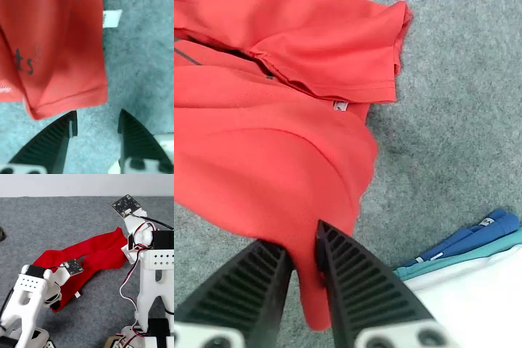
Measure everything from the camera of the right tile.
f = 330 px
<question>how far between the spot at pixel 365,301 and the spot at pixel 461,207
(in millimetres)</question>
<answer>Approximately 258mm.</answer>
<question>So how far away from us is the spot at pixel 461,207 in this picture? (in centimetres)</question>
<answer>Approximately 32.6cm.</answer>
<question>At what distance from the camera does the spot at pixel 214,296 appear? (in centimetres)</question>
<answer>Approximately 8.5cm.</answer>
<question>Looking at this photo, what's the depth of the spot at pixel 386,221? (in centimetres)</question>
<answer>Approximately 30.6cm.</answer>
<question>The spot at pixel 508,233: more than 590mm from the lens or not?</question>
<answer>No.</answer>
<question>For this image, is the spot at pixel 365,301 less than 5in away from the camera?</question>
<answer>Yes.</answer>
